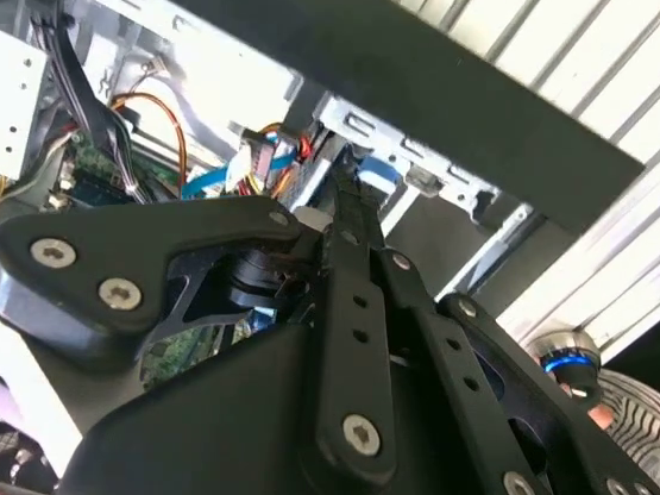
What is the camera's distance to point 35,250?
0.225ft

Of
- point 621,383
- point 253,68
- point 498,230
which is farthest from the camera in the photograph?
point 621,383

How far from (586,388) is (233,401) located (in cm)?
45.8

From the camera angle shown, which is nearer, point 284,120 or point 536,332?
point 284,120

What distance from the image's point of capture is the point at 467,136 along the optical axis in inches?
6.90

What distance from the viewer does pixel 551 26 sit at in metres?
0.318

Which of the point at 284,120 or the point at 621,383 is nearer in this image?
the point at 284,120

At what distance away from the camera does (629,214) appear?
1.301 ft

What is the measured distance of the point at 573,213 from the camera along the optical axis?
0.193m

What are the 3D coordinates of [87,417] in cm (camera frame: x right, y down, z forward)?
(-3.2, 2.3, 6.2)

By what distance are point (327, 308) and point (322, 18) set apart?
110mm

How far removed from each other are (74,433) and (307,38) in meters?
0.137

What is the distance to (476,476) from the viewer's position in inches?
2.69

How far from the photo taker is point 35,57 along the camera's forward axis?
6.72 inches

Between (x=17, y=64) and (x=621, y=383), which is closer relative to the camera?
(x=17, y=64)

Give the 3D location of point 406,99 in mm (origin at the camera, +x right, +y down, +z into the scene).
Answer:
(27, -53, 168)

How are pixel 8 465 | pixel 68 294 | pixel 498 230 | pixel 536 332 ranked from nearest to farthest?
pixel 68 294
pixel 498 230
pixel 8 465
pixel 536 332

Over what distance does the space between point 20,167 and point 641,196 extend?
16.92 inches

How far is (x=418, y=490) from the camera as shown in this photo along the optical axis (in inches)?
2.71

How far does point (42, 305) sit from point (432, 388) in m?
0.065

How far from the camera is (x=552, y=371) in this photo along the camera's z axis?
450mm

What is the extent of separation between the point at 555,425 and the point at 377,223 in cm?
7.1

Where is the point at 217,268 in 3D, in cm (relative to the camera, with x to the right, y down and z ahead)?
(-2.6, 0.5, 10.9)
